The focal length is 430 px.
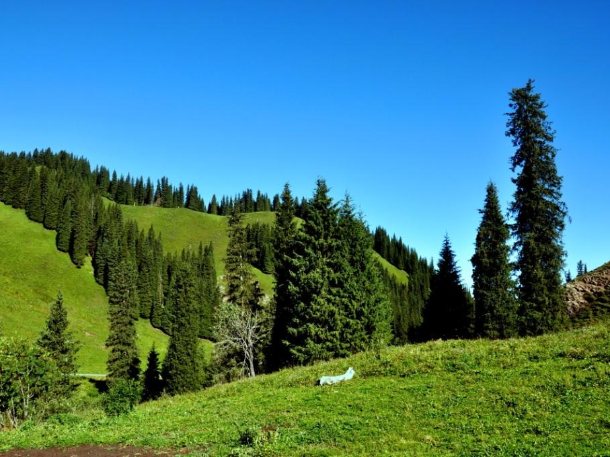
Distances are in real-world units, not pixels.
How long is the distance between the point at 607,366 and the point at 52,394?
34.5 metres

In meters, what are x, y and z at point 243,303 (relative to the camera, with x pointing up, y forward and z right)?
(-8.02, 45.45, -6.55)

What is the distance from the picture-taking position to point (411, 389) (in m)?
16.1

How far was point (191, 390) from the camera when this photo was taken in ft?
177

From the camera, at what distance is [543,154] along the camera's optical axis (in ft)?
119

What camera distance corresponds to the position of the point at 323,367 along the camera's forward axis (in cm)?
2284

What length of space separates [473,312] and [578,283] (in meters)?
24.3

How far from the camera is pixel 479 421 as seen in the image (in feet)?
40.1

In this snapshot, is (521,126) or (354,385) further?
(521,126)

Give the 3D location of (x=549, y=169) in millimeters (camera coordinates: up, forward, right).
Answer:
(4880, 36030, 20120)

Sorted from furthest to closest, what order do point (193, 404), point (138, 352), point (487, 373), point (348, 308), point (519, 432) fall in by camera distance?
point (138, 352) → point (348, 308) → point (193, 404) → point (487, 373) → point (519, 432)

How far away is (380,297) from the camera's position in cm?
4144

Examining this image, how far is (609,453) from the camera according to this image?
924cm

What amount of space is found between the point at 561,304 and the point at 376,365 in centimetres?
2219

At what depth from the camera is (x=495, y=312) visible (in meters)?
46.7

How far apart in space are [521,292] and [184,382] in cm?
3976

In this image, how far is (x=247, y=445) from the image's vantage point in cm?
1235

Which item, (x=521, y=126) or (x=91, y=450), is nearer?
(x=91, y=450)

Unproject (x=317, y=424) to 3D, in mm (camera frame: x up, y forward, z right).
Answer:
(-6330, 13840, 403)

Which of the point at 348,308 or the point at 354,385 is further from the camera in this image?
the point at 348,308

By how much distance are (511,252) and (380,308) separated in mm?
12367

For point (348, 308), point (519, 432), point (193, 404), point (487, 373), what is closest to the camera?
point (519, 432)

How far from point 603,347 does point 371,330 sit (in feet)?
80.7
